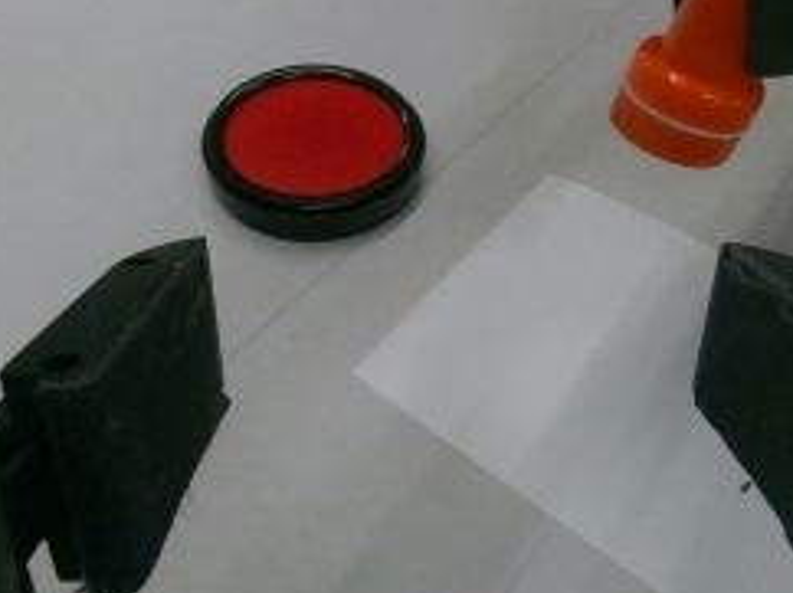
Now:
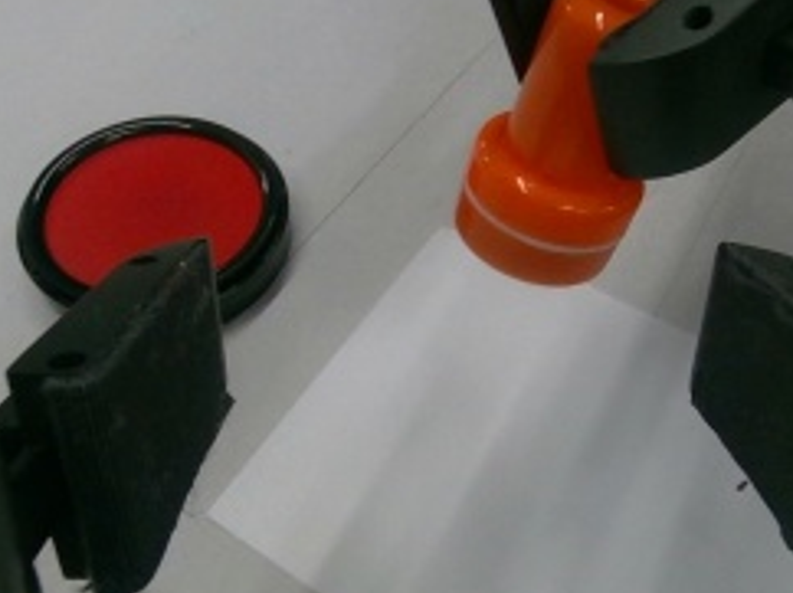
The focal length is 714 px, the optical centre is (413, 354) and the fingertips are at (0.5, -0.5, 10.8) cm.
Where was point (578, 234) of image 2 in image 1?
[713, 121]
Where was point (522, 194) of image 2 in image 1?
[674, 86]
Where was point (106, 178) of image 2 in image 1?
[276, 108]
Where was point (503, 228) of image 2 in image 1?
[655, 115]
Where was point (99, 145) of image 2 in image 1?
[273, 82]
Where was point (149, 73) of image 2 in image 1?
[305, 34]
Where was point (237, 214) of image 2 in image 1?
[383, 145]
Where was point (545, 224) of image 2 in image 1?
[690, 110]
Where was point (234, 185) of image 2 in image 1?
[380, 122]
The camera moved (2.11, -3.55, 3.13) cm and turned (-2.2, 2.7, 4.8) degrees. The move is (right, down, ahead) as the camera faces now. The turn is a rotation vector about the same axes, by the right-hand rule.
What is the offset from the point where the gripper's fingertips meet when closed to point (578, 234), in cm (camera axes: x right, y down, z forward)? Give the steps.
Same point in image 1: (713, 121)
Lens distortion: small
Corrected for the turn = (713, 121) rotated by (2.2, -2.7, -4.8) degrees = (657, 72)
Parallax in y = 72 - 234 = -162 px
Pixels from centre = 72 - 354 = -282 px
Depth = (focal length * move down - pixels from centre * move ahead) / parallax = (714 * (-3.55) - (-282) * 3.13) / (-162) = (-2534.7 - (-882.66)) / (-162) = -1652.04 / (-162) = 10.2 cm
Right of the camera = (x - centre x) * depth / focal length = (578 - 413) * 10.2 / 714 = 2.4 cm
Down from the camera = (y - centre y) * depth / focal length = (234 - 354) * 10.2 / 714 = -1.7 cm
From the fingertips = (right, down, depth) - fingertips = (2.4, -1.7, 10.2) - (0.5, -0.5, 10.8) = (1.9, -1.2, -0.6) cm
Is that point where the fingertips would close? maybe
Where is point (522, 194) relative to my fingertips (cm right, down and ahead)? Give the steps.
Same point in image 1: (674, 86)
Lens distortion: small
Corrected for the turn = (674, 86) rotated by (2.2, -2.7, -4.8) degrees = (616, 39)
Parallax in y = 39 - 194 = -155 px
Pixels from centre = 39 - 354 = -315 px
Depth = (focal length * move down - pixels from centre * move ahead) / parallax = (714 * (-3.55) - (-315) * 3.13) / (-155) = (-2534.7 - (-985.95)) / (-155) = -1548.75 / (-155) = 10.0 cm
Right of the camera = (x - centre x) * depth / focal length = (522 - 413) * 10.0 / 714 = 1.5 cm
Down from the camera = (y - centre y) * depth / focal length = (194 - 354) * 10.0 / 714 = -2.2 cm
From the fingertips = (right, down, depth) - fingertips = (1.5, -2.2, 10.0) - (0.5, -0.5, 10.8) = (1.0, -1.7, -0.8) cm
Is that point where the fingertips would close? no
